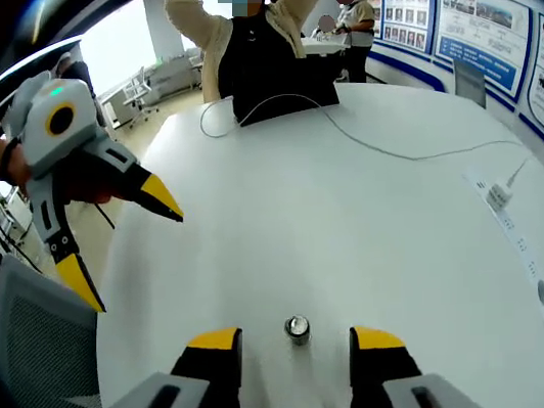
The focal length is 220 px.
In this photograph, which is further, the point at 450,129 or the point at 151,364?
the point at 450,129

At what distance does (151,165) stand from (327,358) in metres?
0.416

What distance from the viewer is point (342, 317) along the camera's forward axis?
0.155m

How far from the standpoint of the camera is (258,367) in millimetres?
136

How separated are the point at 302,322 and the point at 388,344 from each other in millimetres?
51

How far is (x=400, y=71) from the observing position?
213.7 centimetres

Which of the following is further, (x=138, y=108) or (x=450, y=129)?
(x=138, y=108)

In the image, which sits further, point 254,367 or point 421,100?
point 421,100

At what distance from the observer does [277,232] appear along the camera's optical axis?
0.223 m

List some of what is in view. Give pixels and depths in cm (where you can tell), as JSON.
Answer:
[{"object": "table", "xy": [262, 180], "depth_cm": 28.3}, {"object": "grey mesh chair", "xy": [37, 355]}]

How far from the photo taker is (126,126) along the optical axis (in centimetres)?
318.4

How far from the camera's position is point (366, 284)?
0.170m

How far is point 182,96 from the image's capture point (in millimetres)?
3521

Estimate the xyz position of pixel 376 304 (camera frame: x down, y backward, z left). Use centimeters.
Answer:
(8.6, -15.6, -9.0)

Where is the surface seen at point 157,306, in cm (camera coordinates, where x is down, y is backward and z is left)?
(10.0, -18.2, 12.2)

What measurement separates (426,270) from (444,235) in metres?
0.057

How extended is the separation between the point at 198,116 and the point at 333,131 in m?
0.339

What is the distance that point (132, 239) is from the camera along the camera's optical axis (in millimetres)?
249
